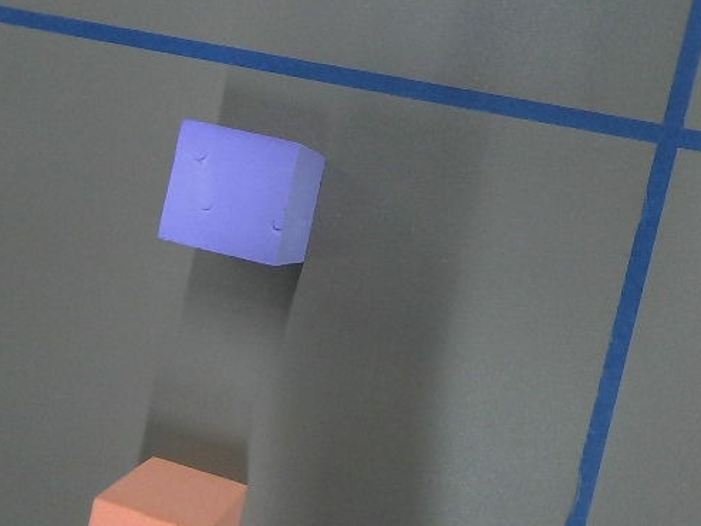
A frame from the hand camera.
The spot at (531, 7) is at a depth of 34.6 cm.
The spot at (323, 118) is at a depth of 36.8 cm.
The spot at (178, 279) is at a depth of 38.6 cm.
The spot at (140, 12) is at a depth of 38.3 cm.
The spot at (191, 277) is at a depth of 38.5 cm.
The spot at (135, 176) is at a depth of 38.8 cm.
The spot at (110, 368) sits 39.6 cm from the camera.
